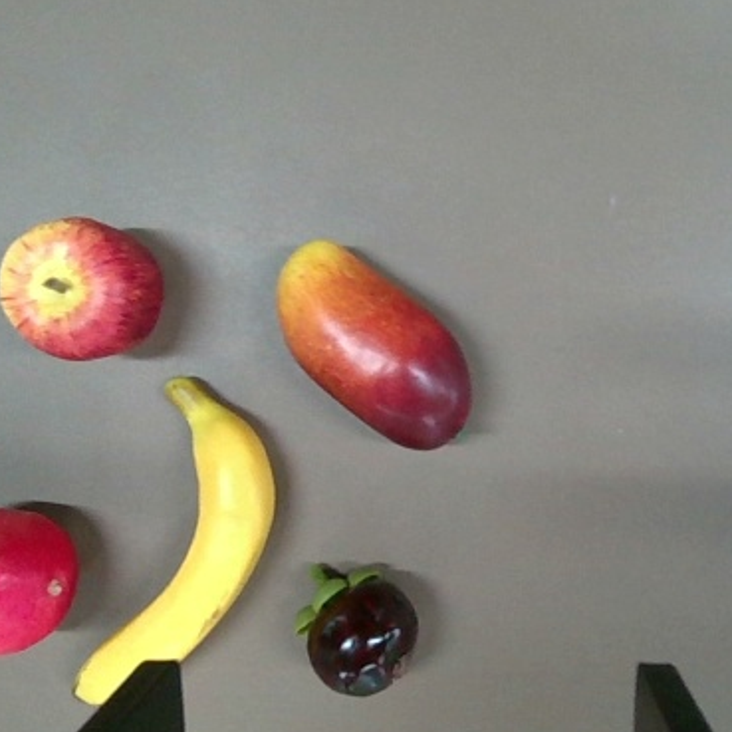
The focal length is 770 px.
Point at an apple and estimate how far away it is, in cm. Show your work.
Location: (82, 286)
Edges: (81, 217), (81, 360)
Size in the image = 360 − 217 = 143 px
Real size ≈ 6.8 cm
Depth = focal length × real size / size in the image = 770 × 6.8 / 143 = 36.6 cm
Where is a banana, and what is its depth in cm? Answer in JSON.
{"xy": [233, 463], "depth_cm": 40.1}
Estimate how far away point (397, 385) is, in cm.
36.9
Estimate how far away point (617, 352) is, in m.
0.420
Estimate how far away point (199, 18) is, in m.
0.402
